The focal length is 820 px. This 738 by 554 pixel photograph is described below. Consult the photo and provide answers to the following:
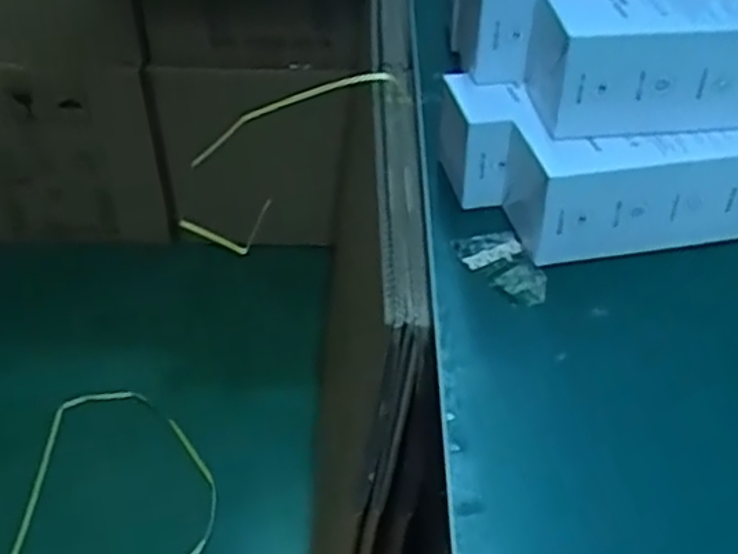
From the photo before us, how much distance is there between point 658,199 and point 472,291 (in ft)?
0.428

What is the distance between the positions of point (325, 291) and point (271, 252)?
0.147 m

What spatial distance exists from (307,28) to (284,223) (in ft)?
1.333

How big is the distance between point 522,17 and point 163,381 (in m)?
1.136

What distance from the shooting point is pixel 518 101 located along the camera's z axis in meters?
0.553

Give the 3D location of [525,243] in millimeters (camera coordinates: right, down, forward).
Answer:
(105, -23, 545)

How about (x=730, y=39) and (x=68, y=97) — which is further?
(x=68, y=97)

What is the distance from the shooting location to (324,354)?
151.6cm

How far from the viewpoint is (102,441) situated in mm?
1323

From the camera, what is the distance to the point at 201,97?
152.8 cm

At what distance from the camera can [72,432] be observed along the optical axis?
1376 millimetres

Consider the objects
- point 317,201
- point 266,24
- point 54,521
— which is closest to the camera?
point 54,521

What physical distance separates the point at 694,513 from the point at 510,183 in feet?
0.855

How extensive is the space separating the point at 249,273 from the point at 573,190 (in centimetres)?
124.2

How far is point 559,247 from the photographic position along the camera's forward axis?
1.694ft

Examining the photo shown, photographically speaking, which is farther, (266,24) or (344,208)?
(344,208)

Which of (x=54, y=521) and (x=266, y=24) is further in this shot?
(x=266, y=24)

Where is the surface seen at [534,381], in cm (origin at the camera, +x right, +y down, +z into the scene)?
(9.2, 5.7, 44.9)

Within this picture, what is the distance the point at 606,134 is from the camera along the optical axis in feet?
1.676

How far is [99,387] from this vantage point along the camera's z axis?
1.482 metres

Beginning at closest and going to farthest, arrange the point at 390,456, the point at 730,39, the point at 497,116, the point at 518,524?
the point at 518,524
the point at 730,39
the point at 497,116
the point at 390,456

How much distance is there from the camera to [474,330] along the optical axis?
19.27 inches

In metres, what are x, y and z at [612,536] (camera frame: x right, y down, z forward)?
(0.113, 0.120, 0.375)
